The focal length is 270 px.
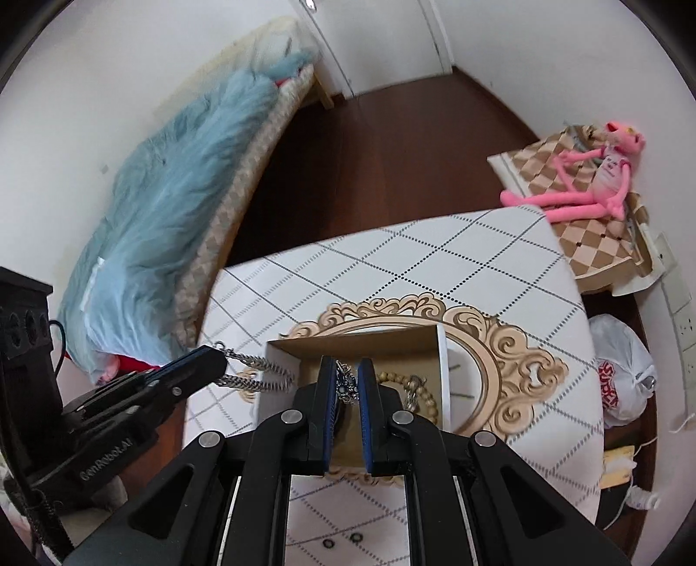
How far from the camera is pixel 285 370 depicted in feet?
0.921

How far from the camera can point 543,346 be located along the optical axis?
0.215 meters

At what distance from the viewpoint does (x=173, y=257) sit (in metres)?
0.484

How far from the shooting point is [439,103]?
127.0 cm

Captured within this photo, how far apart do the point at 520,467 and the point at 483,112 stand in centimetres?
163.6

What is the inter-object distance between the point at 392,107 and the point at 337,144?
1.598ft

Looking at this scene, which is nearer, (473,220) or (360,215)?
(473,220)

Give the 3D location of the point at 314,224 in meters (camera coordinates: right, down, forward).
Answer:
(-0.139, -0.300, 1.109)

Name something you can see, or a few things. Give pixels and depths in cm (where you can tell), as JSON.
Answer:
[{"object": "pink plush toy", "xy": [583, 186]}, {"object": "white diamond-pattern cloth", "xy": [435, 261], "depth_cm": 31.1}, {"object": "beige bead bracelet", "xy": [417, 392]}, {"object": "box", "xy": [442, 374], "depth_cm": 18.5}, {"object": "blue blanket", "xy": [173, 186], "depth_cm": 55.6}, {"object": "chain", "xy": [255, 361]}]

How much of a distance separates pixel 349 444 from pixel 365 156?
1304mm

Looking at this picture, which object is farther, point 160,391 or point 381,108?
point 381,108

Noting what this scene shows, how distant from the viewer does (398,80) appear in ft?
5.285

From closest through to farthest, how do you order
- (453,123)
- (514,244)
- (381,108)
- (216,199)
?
(514,244) < (216,199) < (453,123) < (381,108)

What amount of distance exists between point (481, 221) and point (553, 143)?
56.9 cm

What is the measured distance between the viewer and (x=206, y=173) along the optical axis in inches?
23.25

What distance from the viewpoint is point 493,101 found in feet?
3.485

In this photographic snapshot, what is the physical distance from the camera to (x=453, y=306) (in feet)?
0.907

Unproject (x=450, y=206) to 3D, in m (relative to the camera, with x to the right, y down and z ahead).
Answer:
(0.376, -0.321, 0.883)
